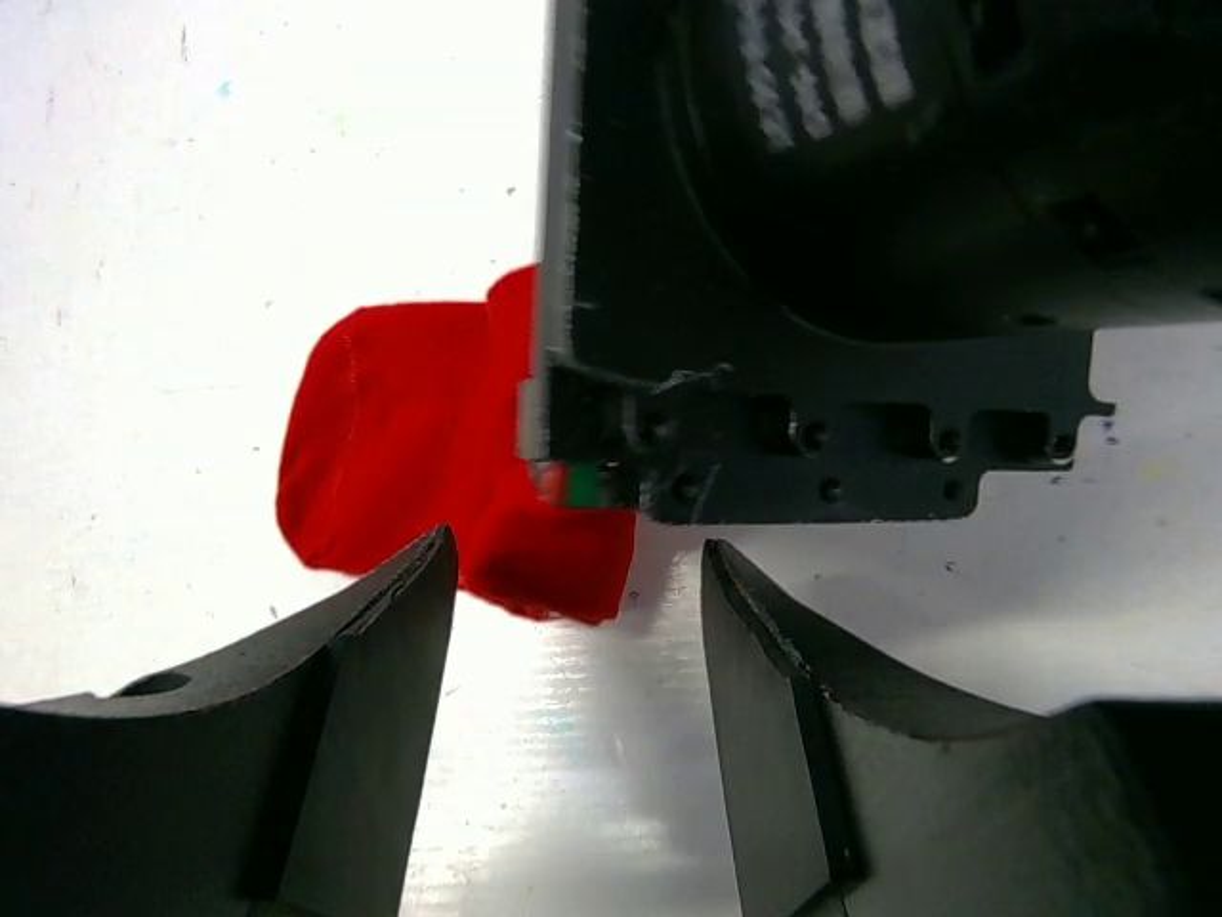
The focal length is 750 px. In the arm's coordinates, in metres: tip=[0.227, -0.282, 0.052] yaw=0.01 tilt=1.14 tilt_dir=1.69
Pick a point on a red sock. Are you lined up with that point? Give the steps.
Red sock: at (401, 444)
Where the gripper would land, going straight down: (610, 567)
Error right in the image ≈ -0.063 m
Error up in the image ≈ 0.037 m
Image right, in the arm's axes = (cos(yaw), sin(yaw)) = (cos(0.01), sin(0.01)) = (1.000, 0.010)
Image up, in the arm's axes = (-sin(yaw), cos(yaw)) = (-0.010, 1.000)
Move = error right · image right + error up · image up = -0.063 · (1.000, 0.010) + 0.037 · (-0.010, 1.000) = (-0.063, 0.036) m
New position = tip + move = (0.227, -0.282) + (-0.063, 0.036) = (0.164, -0.246) m
Distance to move = √((-0.063)² + 0.036²) = 0.073 m
Lined up (within 0.02 m)? 0.073 ≥ 0.02, so no
